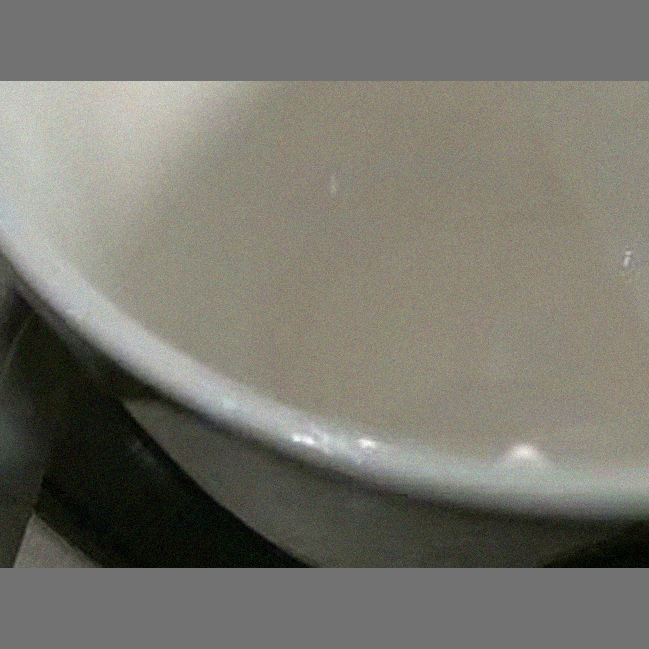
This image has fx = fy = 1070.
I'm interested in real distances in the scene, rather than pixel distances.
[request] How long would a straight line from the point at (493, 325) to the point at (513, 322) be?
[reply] 3mm
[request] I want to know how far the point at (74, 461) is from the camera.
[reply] 167mm
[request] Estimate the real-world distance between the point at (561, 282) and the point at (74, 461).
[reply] 79mm
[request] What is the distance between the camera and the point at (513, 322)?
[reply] 154mm
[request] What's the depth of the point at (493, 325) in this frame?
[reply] 155mm
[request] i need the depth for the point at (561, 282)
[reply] 153mm
